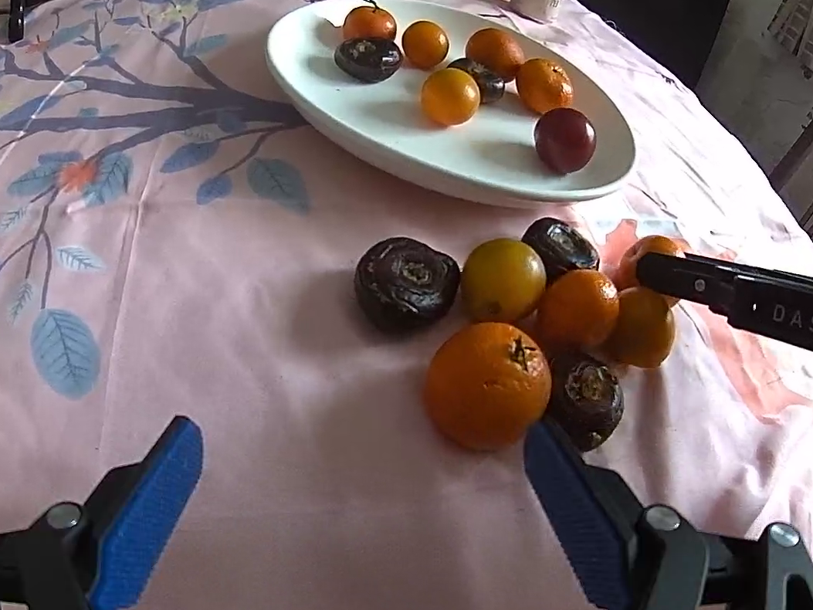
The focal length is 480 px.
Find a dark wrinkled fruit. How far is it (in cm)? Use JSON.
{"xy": [406, 285], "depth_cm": 18.1}
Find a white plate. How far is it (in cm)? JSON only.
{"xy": [483, 159], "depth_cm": 26.4}
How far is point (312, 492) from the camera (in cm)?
14.5
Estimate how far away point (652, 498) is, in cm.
15.6
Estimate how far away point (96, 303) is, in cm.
17.1
